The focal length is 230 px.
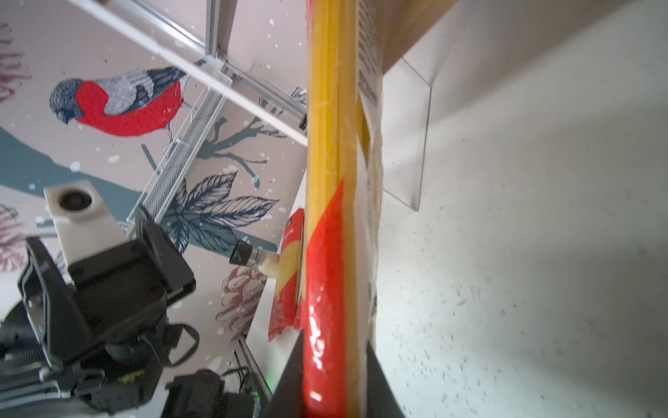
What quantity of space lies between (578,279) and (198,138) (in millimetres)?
811

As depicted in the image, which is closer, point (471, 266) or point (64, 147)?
point (471, 266)

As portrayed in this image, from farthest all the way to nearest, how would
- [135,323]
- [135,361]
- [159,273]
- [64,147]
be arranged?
[64,147], [135,361], [159,273], [135,323]

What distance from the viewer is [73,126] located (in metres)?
0.60

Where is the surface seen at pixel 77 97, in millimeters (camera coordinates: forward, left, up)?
(606, 662, 261)

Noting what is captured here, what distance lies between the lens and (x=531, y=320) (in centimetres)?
16.0

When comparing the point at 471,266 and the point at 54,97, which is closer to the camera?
the point at 471,266

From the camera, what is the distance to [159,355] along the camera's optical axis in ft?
0.89

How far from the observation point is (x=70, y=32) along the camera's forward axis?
0.61 metres

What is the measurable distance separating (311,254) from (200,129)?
0.78m

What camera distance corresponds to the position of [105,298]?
19.3cm

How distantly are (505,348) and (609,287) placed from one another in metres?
0.07

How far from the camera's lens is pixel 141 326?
0.21 meters

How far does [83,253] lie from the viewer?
0.21m

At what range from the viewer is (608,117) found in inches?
6.59

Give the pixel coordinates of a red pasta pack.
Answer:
[328, 181]

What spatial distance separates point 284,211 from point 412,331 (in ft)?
2.15

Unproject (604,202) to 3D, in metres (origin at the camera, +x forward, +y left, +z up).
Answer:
(0.152, -0.177, 0.002)
